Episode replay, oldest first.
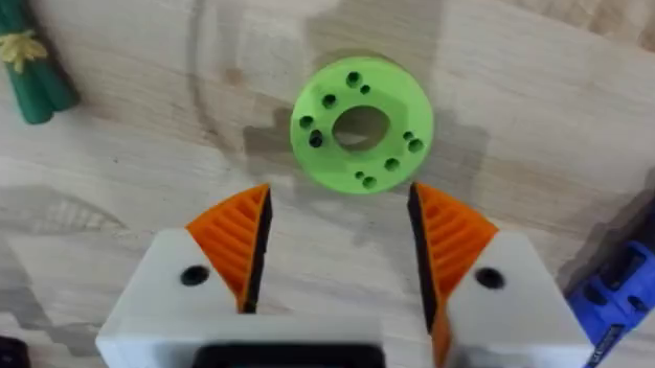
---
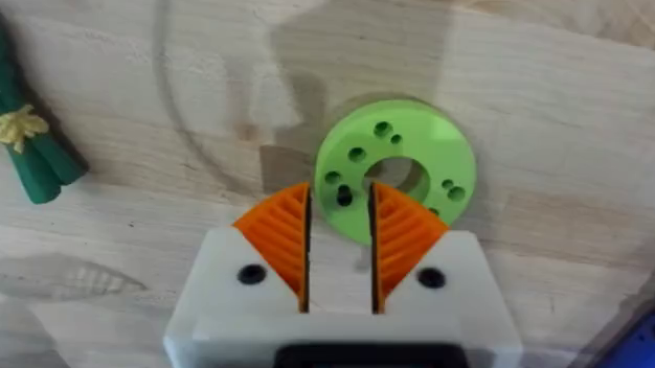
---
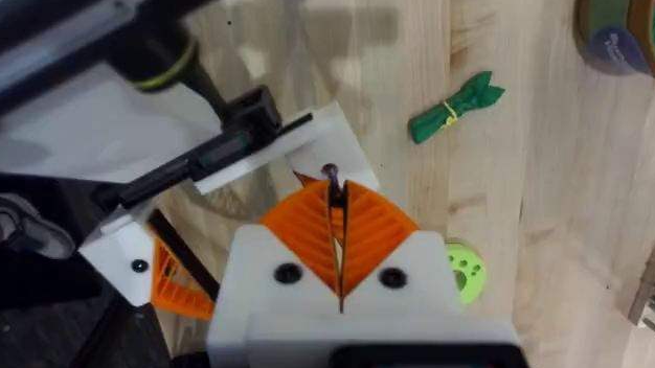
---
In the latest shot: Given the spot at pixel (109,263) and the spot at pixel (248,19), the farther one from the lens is the spot at pixel (248,19).
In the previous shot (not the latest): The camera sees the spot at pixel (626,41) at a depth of 19.1 centimeters.
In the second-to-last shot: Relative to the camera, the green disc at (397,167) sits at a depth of 22.7 centimeters.
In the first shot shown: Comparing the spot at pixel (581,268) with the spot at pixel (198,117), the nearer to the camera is the spot at pixel (198,117).
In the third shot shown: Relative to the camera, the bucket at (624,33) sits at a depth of 31.7 centimeters.
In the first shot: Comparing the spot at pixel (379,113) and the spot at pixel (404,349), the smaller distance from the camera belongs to the spot at pixel (379,113).
